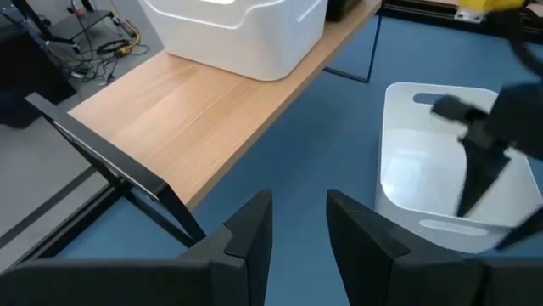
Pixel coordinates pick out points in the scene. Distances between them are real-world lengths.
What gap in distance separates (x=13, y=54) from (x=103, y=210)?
1998mm

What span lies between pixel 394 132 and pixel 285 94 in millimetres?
209

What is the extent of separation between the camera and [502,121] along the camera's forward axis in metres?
0.194

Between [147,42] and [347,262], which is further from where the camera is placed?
[147,42]

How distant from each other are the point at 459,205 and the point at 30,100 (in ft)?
1.401

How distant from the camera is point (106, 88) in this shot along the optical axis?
0.313 meters

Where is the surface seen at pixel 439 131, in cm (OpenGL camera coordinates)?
(24.1, 3.5, -39.7)

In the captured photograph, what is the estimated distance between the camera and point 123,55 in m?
2.328

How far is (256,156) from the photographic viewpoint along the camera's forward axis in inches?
16.64

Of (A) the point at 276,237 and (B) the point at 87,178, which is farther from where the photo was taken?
(B) the point at 87,178

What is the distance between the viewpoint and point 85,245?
35.5 centimetres

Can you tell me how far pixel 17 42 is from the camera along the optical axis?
1.666 meters

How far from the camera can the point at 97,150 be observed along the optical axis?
21.6 cm

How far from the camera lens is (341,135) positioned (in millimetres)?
432

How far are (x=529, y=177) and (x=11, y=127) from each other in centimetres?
259.1

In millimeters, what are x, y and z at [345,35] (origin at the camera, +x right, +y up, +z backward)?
(90, 150, -342)

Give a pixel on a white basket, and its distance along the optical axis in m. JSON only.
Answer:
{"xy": [424, 184], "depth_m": 0.357}

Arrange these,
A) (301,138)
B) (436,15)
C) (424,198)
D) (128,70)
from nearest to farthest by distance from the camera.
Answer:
(424,198)
(301,138)
(436,15)
(128,70)
